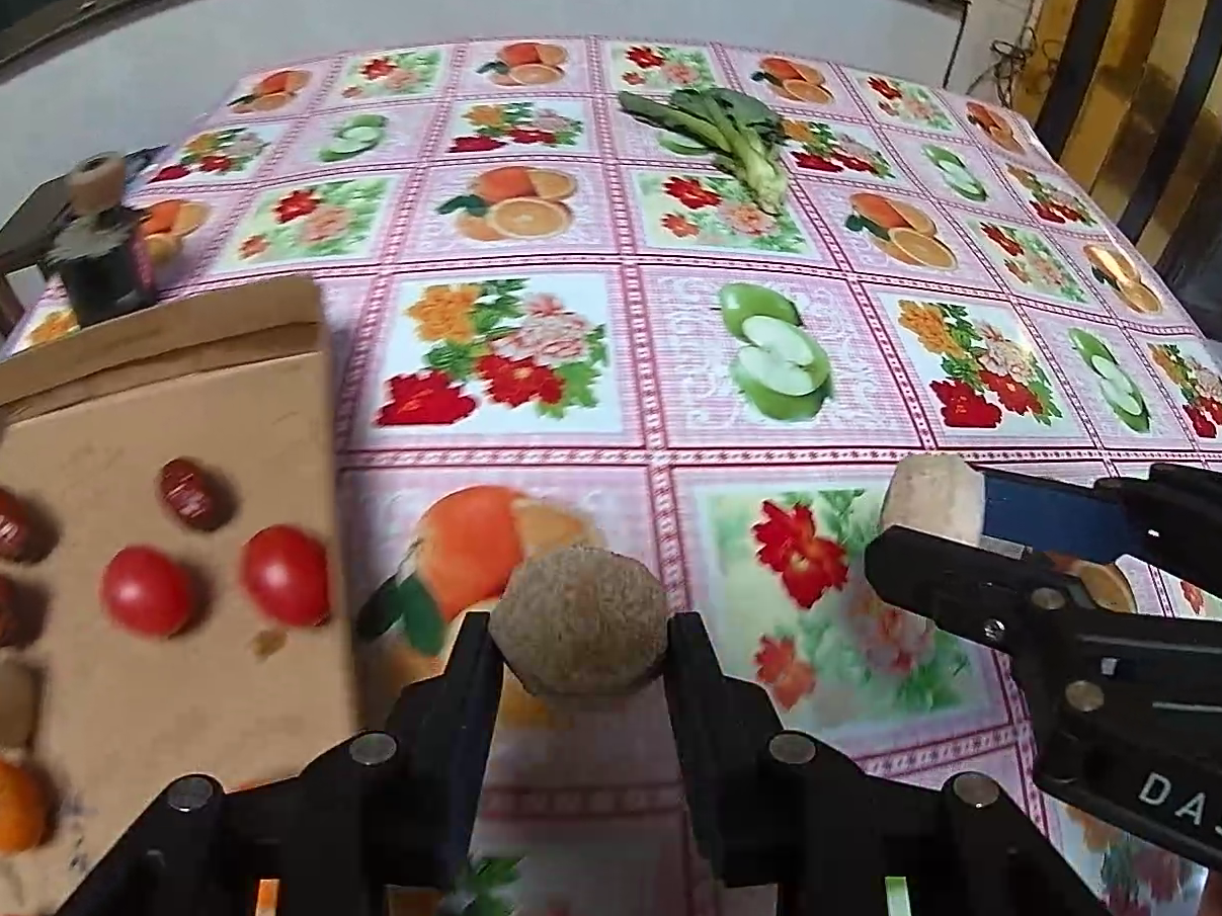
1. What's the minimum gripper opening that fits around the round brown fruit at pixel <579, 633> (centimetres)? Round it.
About 3 cm.
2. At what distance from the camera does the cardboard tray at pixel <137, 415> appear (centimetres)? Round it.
About 23 cm from the camera.
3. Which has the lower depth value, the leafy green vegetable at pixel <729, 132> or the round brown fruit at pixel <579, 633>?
The round brown fruit is the nearer one.
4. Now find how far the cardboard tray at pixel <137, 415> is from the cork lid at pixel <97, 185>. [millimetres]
124 mm
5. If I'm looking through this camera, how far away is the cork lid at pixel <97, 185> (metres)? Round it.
About 0.22 m from the camera.
